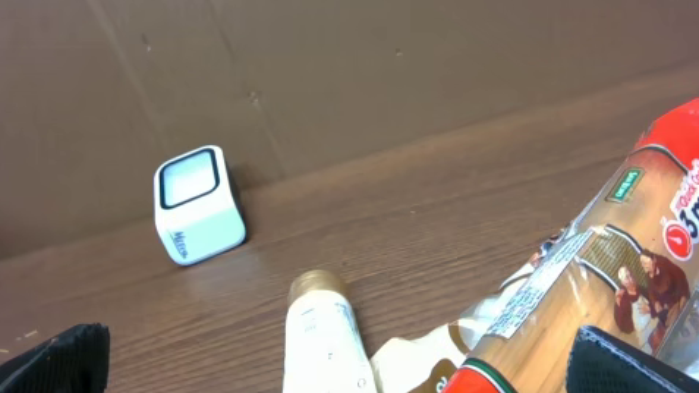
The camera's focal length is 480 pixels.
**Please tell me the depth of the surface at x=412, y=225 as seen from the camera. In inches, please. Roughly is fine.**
The depth is 18 inches.

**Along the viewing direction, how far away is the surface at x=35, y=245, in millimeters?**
About 752 millimeters.

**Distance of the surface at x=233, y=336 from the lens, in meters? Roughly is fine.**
Estimated at 0.41 meters.

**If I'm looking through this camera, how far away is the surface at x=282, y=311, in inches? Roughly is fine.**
Estimated at 16 inches.

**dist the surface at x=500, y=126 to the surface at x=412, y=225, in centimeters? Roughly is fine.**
Just about 21 centimeters.

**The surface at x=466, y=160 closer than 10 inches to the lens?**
nope

